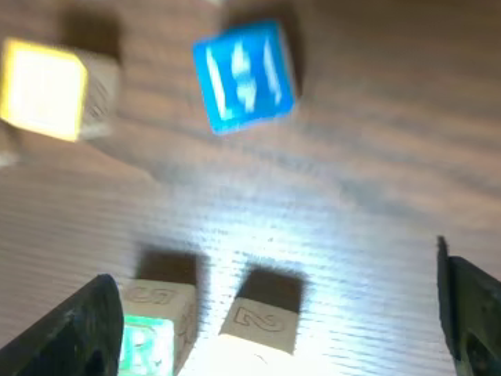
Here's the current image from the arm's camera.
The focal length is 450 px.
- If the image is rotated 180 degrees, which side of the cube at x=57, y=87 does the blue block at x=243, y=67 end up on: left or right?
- Left
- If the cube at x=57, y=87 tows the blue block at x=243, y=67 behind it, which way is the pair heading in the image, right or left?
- Left
